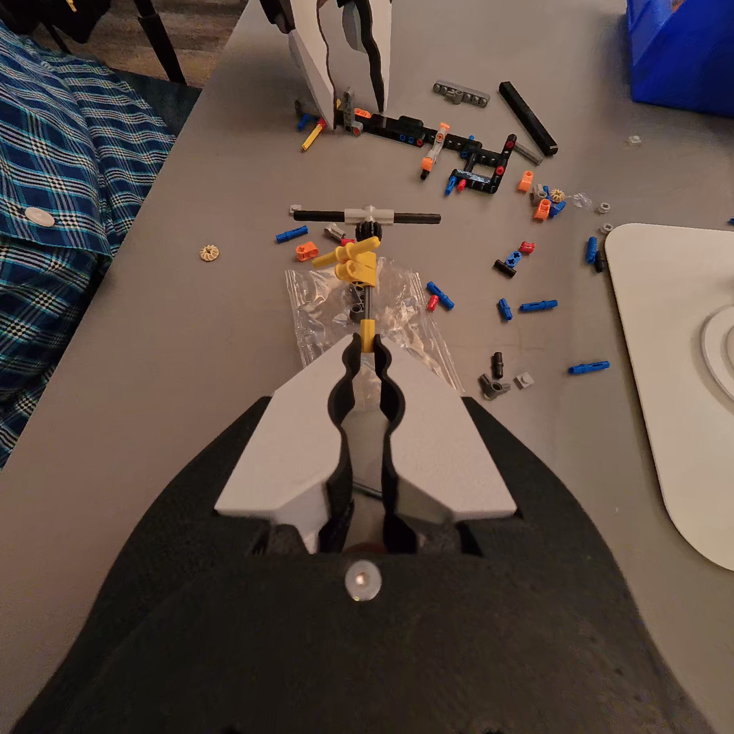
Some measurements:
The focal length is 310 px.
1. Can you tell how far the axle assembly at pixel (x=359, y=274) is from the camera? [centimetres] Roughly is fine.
About 14 centimetres.
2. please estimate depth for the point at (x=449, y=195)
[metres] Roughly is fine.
Close to 0.25 metres.
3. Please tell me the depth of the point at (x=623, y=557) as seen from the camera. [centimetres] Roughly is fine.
Looks like 15 centimetres.
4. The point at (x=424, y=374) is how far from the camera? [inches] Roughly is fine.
4 inches from the camera.
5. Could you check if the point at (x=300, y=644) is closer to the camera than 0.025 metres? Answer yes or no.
no
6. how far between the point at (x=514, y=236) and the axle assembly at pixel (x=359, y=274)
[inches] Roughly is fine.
About 6 inches.
